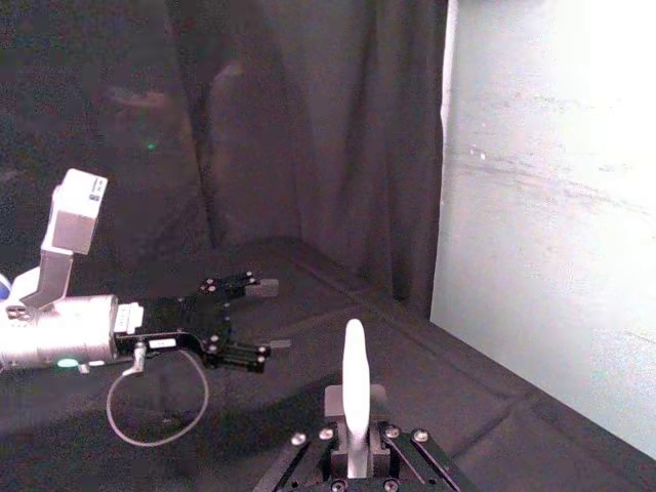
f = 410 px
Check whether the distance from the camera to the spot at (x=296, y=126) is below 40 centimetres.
nope
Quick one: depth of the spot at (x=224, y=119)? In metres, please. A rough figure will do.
0.77
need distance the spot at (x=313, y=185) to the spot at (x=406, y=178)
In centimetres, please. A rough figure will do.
20
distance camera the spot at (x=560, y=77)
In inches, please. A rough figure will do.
25
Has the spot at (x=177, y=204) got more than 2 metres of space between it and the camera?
nope
